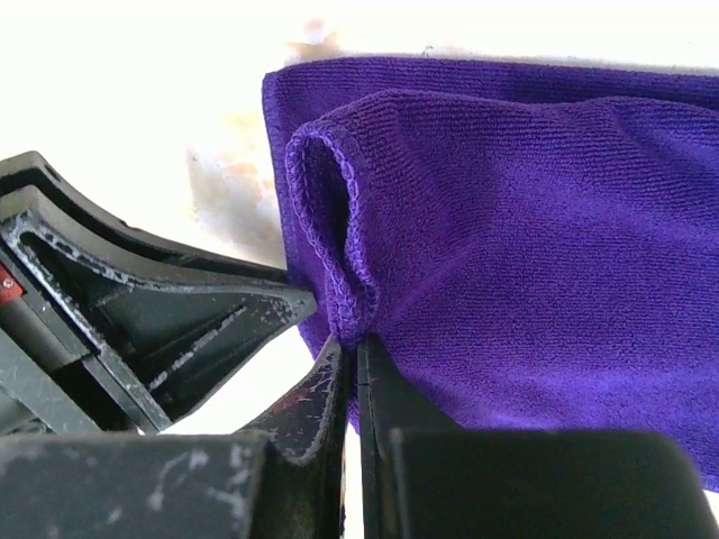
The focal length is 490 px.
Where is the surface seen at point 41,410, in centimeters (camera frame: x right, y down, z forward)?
(-9.9, 4.4, 15.2)

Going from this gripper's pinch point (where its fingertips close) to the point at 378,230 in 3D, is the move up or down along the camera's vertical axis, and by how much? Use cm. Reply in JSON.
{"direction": "up", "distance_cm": 3.2}

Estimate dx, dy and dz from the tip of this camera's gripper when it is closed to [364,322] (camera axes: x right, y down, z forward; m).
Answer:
(0.001, -0.007, -0.013)

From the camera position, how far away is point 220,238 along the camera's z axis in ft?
0.791

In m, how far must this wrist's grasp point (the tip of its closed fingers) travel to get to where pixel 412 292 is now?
0.027

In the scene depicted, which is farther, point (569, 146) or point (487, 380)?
point (487, 380)

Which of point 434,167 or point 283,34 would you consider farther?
point 283,34

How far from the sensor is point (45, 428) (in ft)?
0.528

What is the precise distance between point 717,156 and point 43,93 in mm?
284

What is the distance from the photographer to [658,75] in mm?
140

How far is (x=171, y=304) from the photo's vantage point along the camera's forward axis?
0.577ft

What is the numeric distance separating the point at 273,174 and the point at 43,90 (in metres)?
0.130

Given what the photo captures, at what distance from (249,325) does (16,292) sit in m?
0.083

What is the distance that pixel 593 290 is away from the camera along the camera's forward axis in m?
0.172

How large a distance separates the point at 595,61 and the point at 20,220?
0.565 ft

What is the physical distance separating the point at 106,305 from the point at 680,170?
186 mm

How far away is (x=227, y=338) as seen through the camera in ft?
0.647

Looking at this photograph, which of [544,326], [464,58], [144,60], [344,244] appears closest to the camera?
[344,244]

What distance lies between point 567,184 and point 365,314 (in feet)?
0.259

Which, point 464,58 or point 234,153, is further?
point 234,153

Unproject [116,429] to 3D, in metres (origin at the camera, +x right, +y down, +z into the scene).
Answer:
(-0.086, 0.056, 0.171)

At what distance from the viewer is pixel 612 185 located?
14.9cm

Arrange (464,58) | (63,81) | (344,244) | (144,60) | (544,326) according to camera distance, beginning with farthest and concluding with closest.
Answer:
(63,81) > (144,60) > (544,326) > (464,58) > (344,244)

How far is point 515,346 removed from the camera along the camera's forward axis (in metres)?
0.187

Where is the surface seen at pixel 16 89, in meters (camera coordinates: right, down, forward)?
(-0.172, -0.090, 0.246)

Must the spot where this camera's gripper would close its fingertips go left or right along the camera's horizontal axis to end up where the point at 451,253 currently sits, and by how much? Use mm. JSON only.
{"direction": "right", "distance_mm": 32}

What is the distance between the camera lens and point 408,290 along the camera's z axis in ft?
0.520
